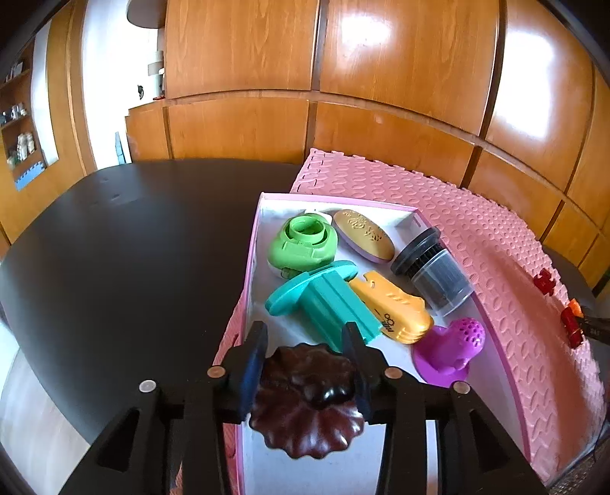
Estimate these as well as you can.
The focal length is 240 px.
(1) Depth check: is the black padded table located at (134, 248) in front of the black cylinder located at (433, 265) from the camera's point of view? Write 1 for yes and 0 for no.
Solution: 0
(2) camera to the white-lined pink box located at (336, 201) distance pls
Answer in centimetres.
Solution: 24.8
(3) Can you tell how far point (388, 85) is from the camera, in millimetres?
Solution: 346
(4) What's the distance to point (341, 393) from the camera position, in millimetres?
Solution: 86
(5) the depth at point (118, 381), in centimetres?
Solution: 13.4
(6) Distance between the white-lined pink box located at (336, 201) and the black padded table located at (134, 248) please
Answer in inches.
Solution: 10.5
